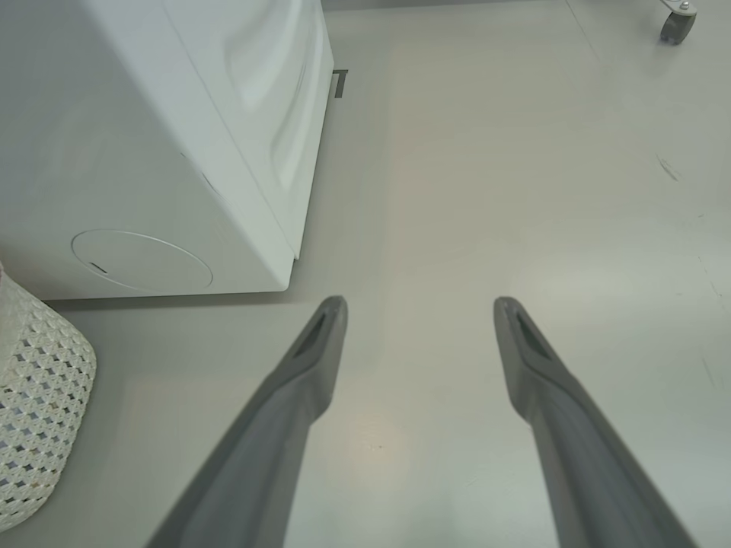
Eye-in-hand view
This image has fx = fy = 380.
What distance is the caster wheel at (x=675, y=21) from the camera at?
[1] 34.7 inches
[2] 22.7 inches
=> [2]
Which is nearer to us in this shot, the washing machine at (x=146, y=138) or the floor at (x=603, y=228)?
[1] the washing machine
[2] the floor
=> [1]
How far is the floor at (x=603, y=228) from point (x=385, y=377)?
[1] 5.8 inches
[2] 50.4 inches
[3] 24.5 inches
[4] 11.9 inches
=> [4]
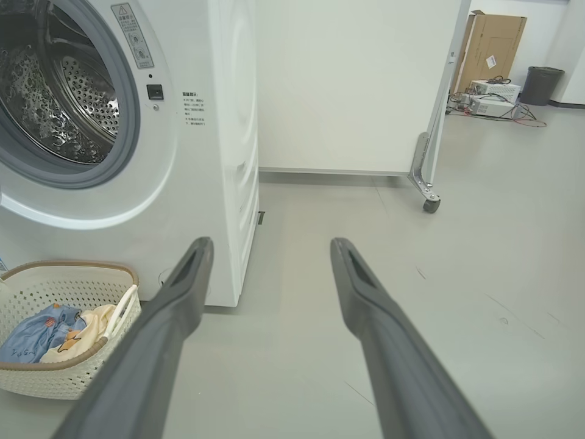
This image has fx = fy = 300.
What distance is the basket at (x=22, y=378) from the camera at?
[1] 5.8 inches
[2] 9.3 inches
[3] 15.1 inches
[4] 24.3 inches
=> [3]
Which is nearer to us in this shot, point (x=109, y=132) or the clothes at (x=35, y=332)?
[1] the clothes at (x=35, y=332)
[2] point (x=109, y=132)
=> [1]
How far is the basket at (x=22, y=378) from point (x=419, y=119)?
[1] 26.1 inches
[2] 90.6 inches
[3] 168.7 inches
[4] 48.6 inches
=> [4]
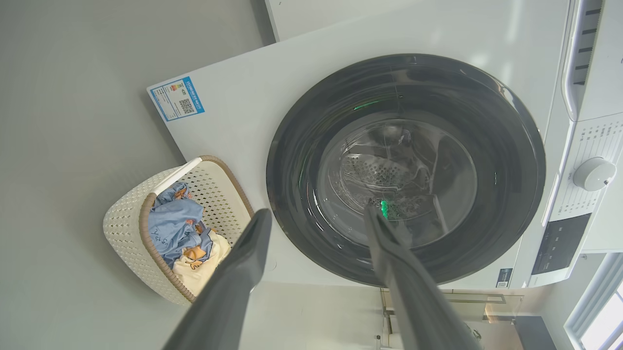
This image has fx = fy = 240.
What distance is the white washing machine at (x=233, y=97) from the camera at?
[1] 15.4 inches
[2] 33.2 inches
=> [1]
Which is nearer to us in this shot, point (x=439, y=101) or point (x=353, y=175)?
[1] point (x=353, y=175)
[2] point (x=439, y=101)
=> [2]
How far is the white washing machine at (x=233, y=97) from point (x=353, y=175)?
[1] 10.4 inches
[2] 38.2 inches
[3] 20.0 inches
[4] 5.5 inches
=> [1]
